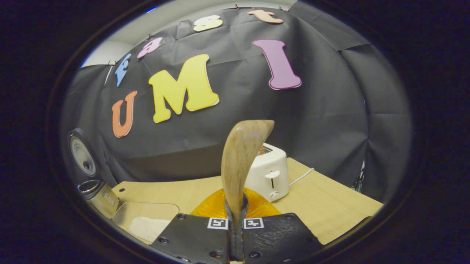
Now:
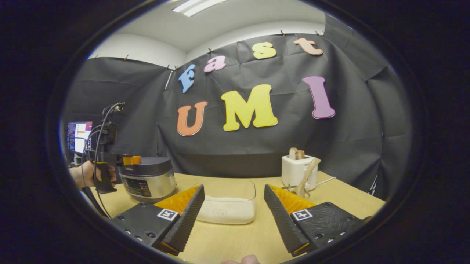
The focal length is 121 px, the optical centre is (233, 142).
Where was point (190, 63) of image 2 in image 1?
[127, 53]
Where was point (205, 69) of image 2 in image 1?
[138, 55]
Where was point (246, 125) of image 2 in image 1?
[178, 111]
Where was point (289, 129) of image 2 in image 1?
[236, 107]
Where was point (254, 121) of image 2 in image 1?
[187, 103]
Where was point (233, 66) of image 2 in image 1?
[167, 44]
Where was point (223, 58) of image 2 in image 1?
[160, 39]
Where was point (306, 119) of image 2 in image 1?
[260, 92]
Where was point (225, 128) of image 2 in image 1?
[155, 119]
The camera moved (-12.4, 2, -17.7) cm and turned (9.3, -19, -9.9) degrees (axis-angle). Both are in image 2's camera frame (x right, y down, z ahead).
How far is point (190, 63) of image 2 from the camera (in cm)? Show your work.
In image 1: (127, 53)
Lens distortion: too large to triangulate
Estimated depth ≈ 106.5 cm
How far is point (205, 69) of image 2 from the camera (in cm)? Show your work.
In image 1: (138, 55)
Lens distortion: too large to triangulate
Estimated depth ≈ 94.1 cm
